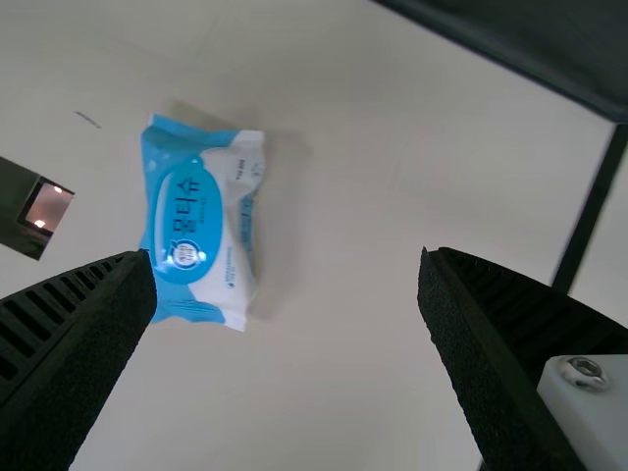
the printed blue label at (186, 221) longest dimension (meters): 0.08
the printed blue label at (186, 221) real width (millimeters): 45
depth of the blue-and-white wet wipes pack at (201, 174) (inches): 10
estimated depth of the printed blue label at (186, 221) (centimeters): 25
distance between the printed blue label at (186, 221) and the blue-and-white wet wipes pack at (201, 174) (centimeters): 3
